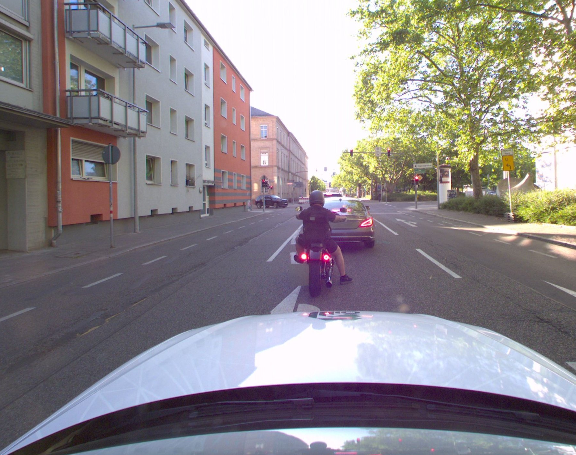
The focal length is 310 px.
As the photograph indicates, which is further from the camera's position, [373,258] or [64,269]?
[64,269]

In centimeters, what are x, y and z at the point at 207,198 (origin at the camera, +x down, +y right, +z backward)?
(-212, -547, -2286)

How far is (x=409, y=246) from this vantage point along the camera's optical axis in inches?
344

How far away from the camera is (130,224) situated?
14419 mm

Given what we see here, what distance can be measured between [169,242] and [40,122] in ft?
16.6

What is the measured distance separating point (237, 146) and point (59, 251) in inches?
759

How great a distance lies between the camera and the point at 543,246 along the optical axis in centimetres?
813

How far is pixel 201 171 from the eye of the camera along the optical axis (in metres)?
20.8

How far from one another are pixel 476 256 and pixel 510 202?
32.7 feet

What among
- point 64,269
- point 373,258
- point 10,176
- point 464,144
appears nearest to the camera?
point 373,258

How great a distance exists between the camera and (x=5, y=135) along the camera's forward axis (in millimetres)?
9868

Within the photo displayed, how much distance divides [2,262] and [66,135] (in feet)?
14.0

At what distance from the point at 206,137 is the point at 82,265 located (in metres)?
14.5

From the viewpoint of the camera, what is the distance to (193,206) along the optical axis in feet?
64.9

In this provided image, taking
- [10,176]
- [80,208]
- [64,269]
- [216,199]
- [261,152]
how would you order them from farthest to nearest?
[261,152]
[216,199]
[80,208]
[10,176]
[64,269]

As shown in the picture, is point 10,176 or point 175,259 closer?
point 175,259

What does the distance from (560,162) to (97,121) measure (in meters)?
36.1

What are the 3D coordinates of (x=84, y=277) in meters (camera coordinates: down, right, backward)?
(0.95, -4.11, -7.27)

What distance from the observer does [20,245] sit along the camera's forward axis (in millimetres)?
10125

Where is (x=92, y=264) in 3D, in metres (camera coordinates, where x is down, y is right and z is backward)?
(0.84, -4.81, -8.80)

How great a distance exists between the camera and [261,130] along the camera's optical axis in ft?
159

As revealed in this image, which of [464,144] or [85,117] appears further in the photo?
[464,144]

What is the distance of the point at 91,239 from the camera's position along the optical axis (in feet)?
40.2
